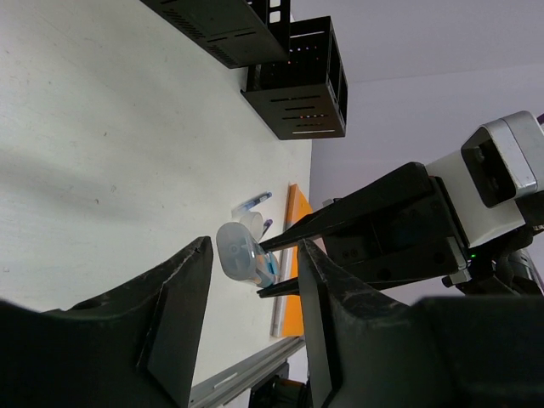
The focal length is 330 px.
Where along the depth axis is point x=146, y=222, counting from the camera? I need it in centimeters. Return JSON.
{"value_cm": 32}

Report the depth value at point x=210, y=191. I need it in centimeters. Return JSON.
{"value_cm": 43}

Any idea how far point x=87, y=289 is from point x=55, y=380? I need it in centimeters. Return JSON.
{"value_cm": 24}

